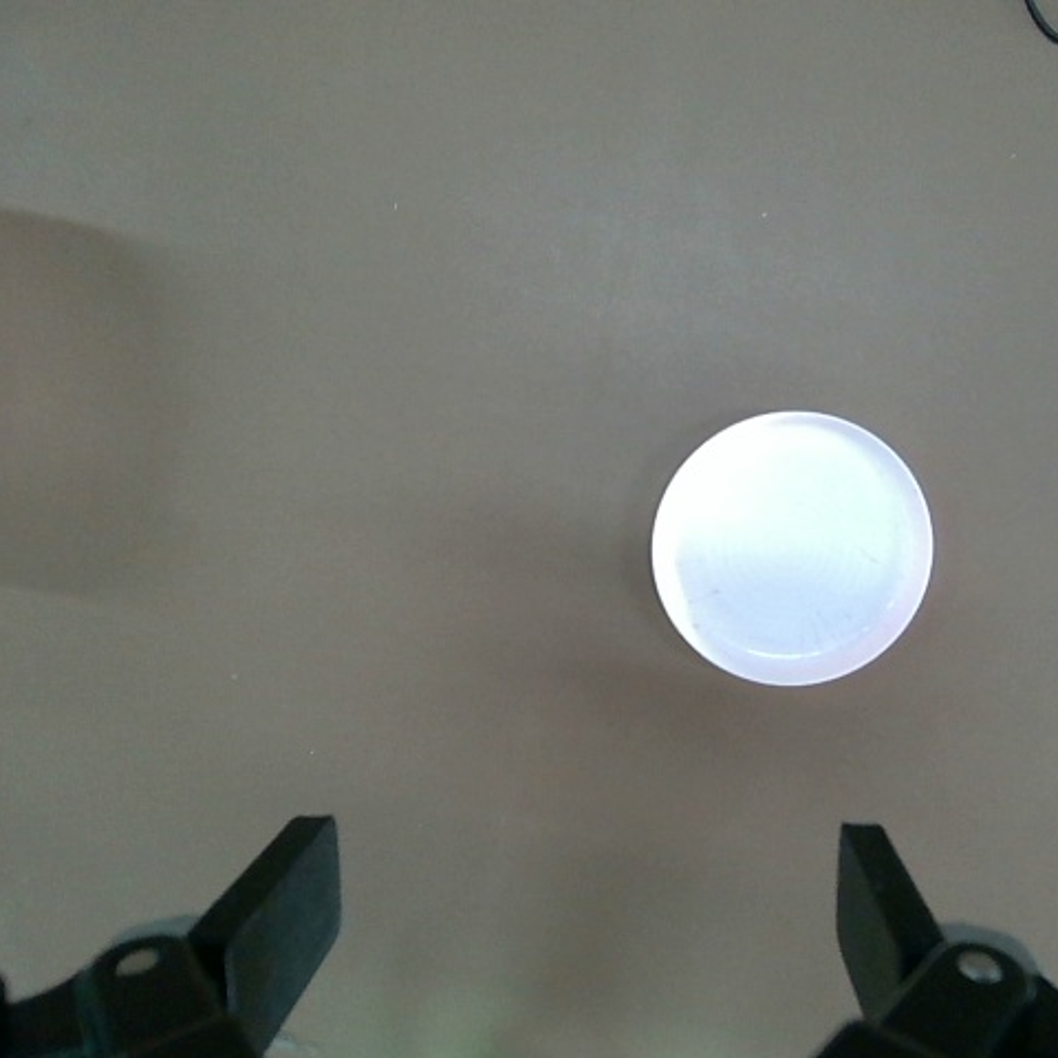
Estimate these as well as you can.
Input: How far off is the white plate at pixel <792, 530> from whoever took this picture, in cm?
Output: The depth is 57.2 cm.
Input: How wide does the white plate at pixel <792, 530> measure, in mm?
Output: The white plate at pixel <792, 530>: about 182 mm.
